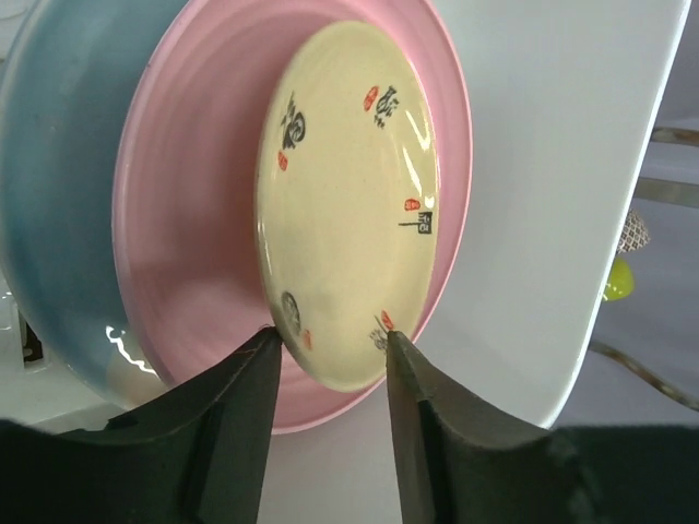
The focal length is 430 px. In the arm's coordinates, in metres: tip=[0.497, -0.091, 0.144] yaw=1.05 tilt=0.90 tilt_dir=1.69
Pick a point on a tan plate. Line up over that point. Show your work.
Tan plate: pixel (347, 177)
Where the gripper would land: (321, 329)
Error right in the image ≈ 0.027 m
Error up in the image ≈ 0.050 m
Image right, in the arm's axes = (cos(yaw), sin(yaw)) = (cos(1.05), sin(1.05)) = (0.498, 0.867)
Image up, in the arm's axes = (-sin(yaw), cos(yaw)) = (-0.867, 0.498)
Move = error right × image right + error up × image up = 0.027 × (0.498, 0.867) + 0.050 × (-0.867, 0.498) = (-0.030, 0.048) m
New position = tip + move = (0.497, -0.091) + (-0.030, 0.048) = (0.467, -0.043) m
Length of the move = √((-0.030)² + 0.048²) = 0.057 m
Lined up before the move (within 0.02 m)? 0.057 ≥ 0.02, so no
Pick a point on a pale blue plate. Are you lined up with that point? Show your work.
Pale blue plate: pixel (81, 51)
Where the gripper would land: (321, 329)
Error right in the image ≈ -0.049 m
Error up in the image ≈ 0.089 m
Image right, in the arm's axes = (cos(yaw), sin(yaw)) = (cos(1.05), sin(1.05)) = (0.498, 0.867)
Image up, in the arm's axes = (-sin(yaw), cos(yaw)) = (-0.867, 0.498)
Move = error right × image right + error up × image up = -0.049 × (0.498, 0.867) + 0.089 × (-0.867, 0.498) = (-0.102, 0.002) m
New position = tip + move = (0.497, -0.091) + (-0.102, 0.002) = (0.395, -0.089) m
Length of the move = √((-0.102)² + 0.002²) = 0.102 m
Lined up (within 0.02 m)? 0.102 ≥ 0.02, so no
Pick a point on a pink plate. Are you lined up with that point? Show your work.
Pink plate: pixel (190, 284)
Where the gripper would land: (321, 329)
Error right in the image ≈ -0.029 m
Error up in the image ≈ 0.016 m
Image right, in the arm's axes = (cos(yaw), sin(yaw)) = (cos(1.05), sin(1.05)) = (0.498, 0.867)
Image up, in the arm's axes = (-sin(yaw), cos(yaw)) = (-0.867, 0.498)
Move = error right × image right + error up × image up = -0.029 × (0.498, 0.867) + 0.016 × (-0.867, 0.498) = (-0.028, -0.017) m
New position = tip + move = (0.497, -0.091) + (-0.028, -0.017) = (0.469, -0.108) m
Length of the move = √((-0.028)² + (-0.017)²) = 0.033 m
Lined up (within 0.02 m)? 0.033 ≥ 0.02, so no
